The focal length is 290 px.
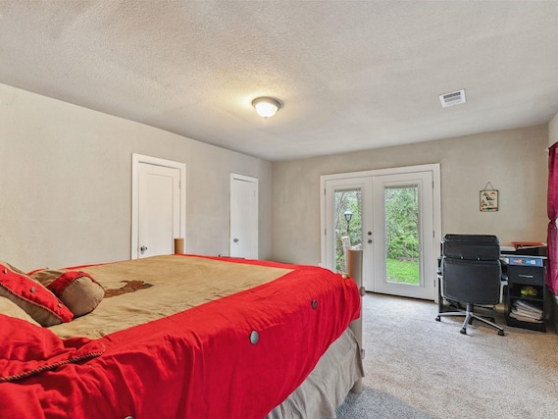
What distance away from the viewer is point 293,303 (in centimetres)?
141

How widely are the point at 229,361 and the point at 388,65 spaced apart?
221 centimetres

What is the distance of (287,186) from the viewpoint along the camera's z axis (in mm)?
5658

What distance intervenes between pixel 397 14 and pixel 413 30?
21cm

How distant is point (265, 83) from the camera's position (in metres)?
2.46

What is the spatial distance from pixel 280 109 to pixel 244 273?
6.19 ft

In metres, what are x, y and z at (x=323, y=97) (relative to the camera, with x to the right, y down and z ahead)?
(0.42, -1.07, 2.74)

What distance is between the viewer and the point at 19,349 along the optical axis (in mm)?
711

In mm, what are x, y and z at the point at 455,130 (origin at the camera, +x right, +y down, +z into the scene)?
(2343, -1054, 3771)

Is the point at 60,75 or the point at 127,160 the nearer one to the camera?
the point at 60,75

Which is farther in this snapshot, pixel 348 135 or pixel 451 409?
pixel 348 135

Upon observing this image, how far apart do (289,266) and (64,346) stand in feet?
4.96

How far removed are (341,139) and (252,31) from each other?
2666mm

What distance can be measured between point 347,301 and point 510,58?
210 cm

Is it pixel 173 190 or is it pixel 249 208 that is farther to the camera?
pixel 249 208

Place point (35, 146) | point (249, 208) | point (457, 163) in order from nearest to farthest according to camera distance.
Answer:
point (35, 146) → point (457, 163) → point (249, 208)

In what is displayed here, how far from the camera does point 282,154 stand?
520cm

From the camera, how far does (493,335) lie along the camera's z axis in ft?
9.70

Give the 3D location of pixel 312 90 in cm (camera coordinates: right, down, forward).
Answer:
(30, -107, 259)

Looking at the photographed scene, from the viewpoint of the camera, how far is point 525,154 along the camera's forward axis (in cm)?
366

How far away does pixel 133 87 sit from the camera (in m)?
2.57

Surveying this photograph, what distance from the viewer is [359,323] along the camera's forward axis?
81.2 inches

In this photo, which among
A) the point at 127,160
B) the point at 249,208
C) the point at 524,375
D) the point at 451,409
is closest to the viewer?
the point at 451,409
